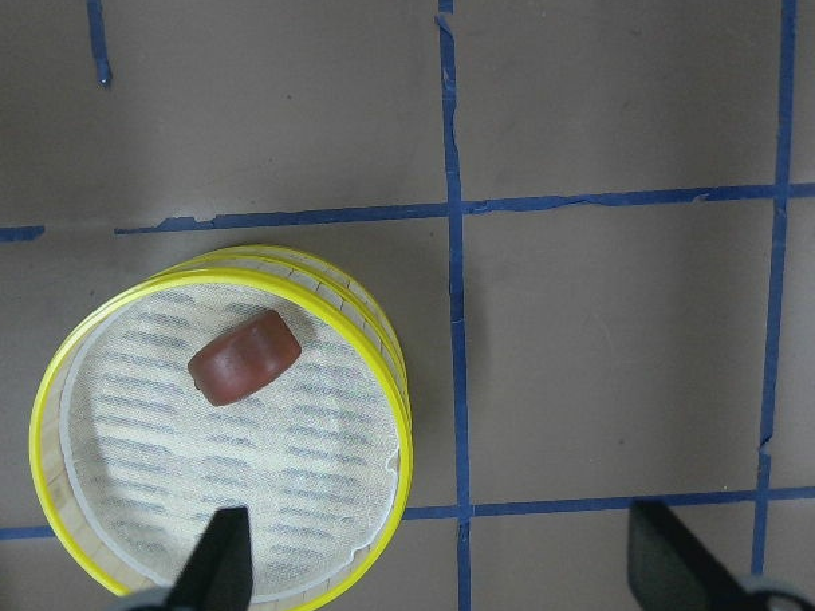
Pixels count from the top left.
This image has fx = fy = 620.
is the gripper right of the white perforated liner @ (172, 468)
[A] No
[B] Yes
B
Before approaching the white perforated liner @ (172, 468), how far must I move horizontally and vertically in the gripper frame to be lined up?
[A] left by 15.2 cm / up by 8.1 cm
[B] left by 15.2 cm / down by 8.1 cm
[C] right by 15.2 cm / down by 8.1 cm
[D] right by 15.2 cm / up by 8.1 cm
B
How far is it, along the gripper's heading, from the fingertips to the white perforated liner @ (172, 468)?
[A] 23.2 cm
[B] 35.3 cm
A
